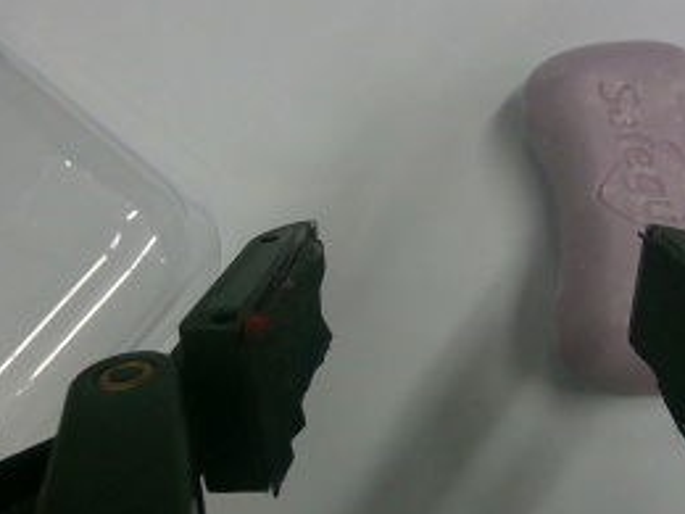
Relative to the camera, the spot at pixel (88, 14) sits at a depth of 0.212m.
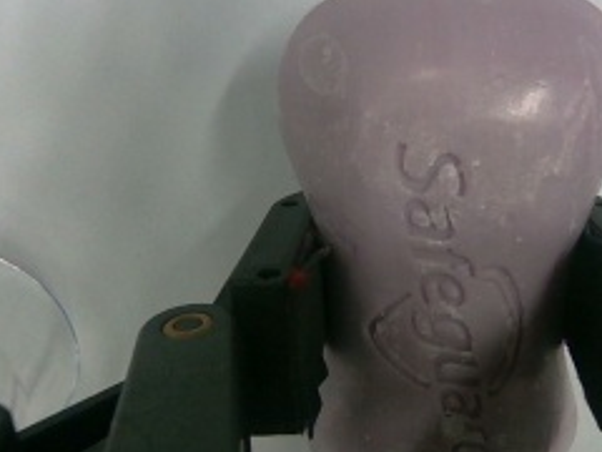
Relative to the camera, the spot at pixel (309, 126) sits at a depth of 0.075m.
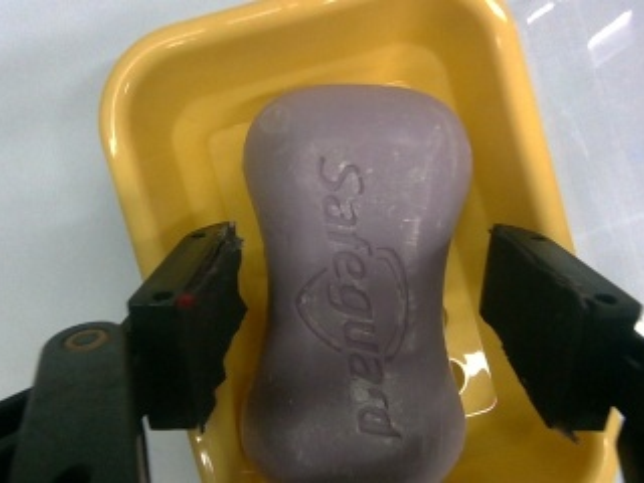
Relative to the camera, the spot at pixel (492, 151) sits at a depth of 0.101m.
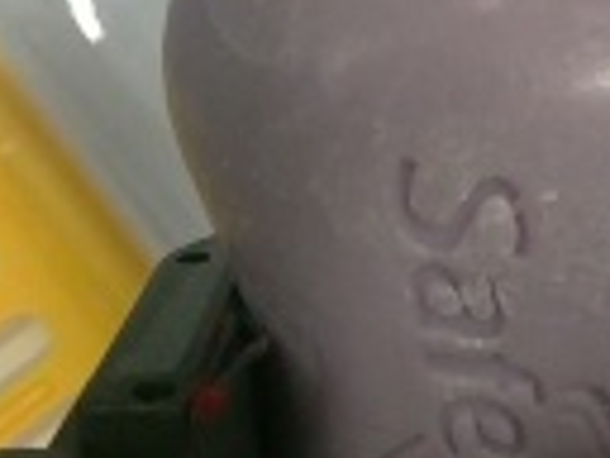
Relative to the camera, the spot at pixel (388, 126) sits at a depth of 0.067m.
